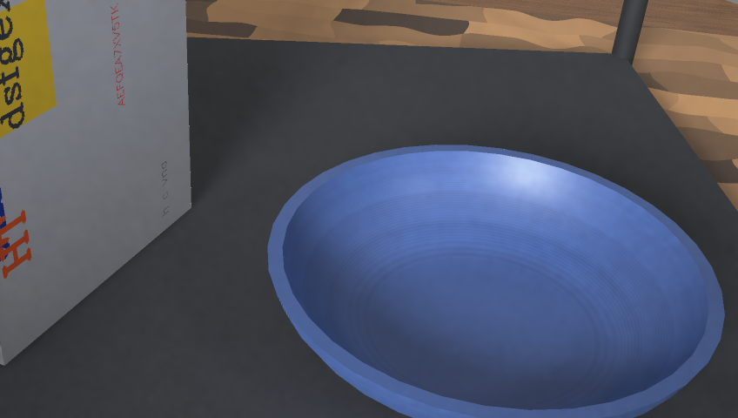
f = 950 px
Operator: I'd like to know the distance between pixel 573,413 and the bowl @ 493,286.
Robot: 2.4 in
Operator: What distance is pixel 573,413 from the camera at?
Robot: 6.3 in
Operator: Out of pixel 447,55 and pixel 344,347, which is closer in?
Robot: Pixel 344,347
